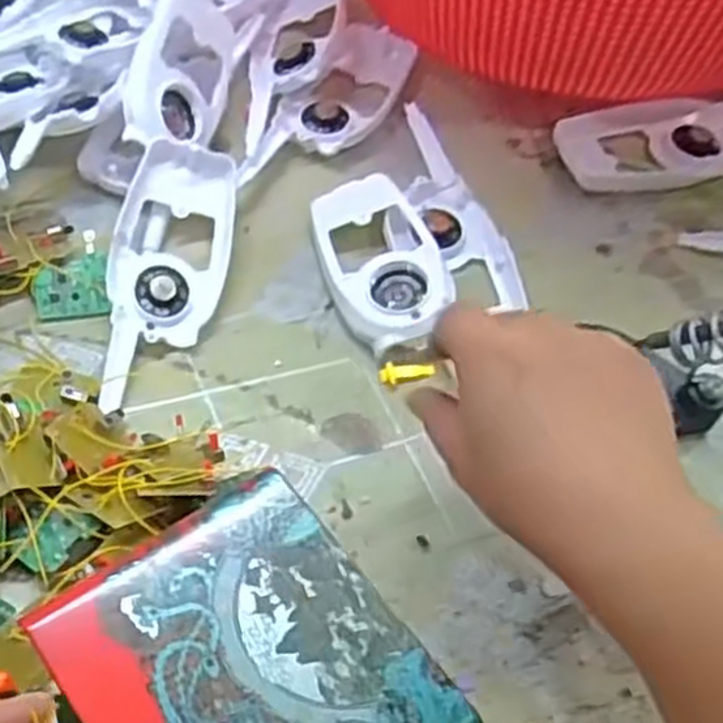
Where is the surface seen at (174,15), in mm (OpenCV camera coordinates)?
(-109, -188, 529)

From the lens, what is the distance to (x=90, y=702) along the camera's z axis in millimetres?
262

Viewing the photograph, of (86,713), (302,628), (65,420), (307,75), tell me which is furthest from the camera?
(307,75)

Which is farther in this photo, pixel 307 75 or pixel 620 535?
pixel 307 75

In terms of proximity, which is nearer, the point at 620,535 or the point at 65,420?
the point at 620,535

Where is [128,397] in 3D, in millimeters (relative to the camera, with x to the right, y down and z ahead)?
(-117, 18, 437)

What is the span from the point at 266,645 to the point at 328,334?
22.5cm

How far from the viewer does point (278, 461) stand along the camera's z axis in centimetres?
43.4

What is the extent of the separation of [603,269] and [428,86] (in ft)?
0.532

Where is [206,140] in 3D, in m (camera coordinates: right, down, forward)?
(-0.091, -0.121, 0.525)

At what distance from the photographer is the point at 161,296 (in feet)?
1.518

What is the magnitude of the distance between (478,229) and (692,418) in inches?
5.90

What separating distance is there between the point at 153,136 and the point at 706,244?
1.011 ft

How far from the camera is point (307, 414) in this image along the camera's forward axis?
1.479 feet

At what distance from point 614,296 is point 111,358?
0.888 feet

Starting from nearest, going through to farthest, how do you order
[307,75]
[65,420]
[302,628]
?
[302,628] → [65,420] → [307,75]

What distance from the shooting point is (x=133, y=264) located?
18.56 inches

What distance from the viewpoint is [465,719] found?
27.9 cm

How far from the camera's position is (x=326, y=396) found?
0.460 metres

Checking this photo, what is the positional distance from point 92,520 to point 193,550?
0.103 metres

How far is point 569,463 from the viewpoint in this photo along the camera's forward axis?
31.2 cm

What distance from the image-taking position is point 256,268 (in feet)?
1.650
